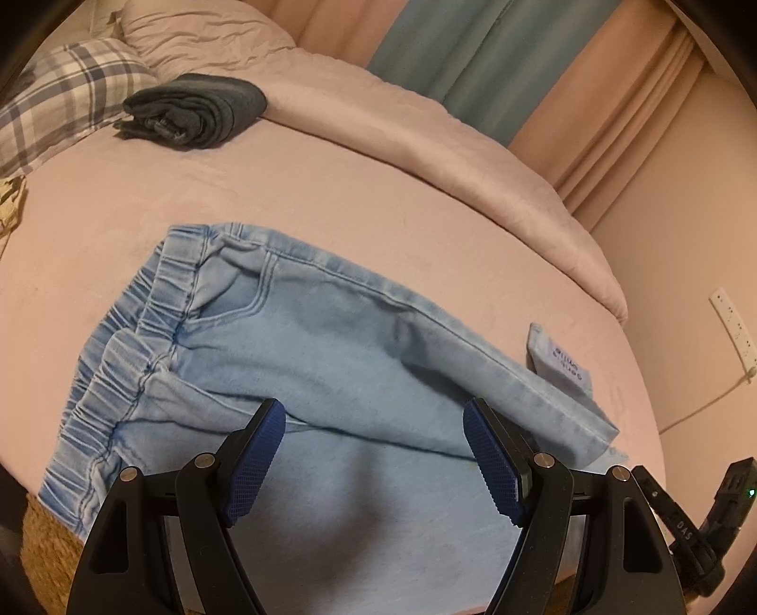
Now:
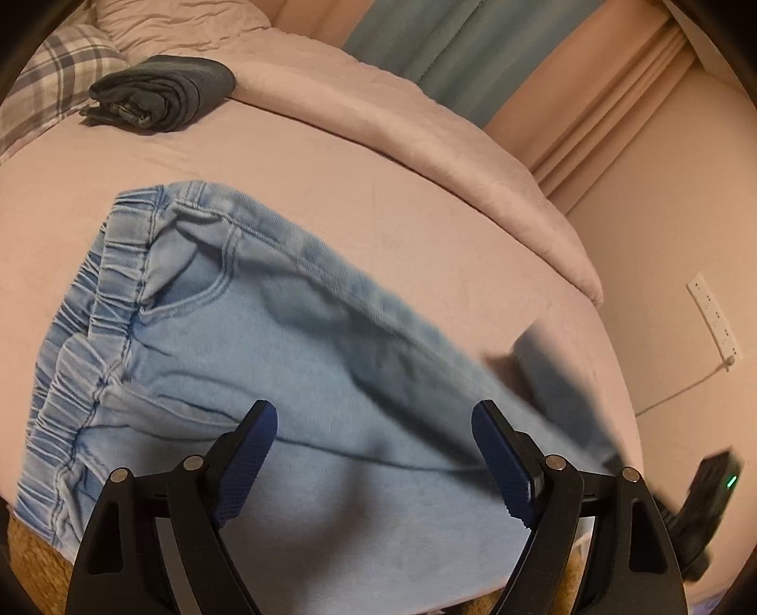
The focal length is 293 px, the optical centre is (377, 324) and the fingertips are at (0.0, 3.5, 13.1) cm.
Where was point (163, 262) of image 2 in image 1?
[210, 280]
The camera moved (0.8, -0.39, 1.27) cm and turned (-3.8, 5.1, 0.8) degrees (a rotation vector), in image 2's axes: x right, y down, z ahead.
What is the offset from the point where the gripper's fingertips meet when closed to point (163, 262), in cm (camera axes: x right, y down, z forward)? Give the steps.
Same point in image 1: (210, 280)
Lens distortion: too large to triangulate
Depth by eye ≈ 14.4 cm
Right of the camera ≈ -13.3 cm
Down from the camera ≈ -3.9 cm
Offset = (right, down, depth) - fingertips = (-13.3, -3.9, 14.4) - (0.0, 3.5, 13.1) = (-13.3, -7.4, 1.3) cm
Would the fingertips close on that exact spot? no
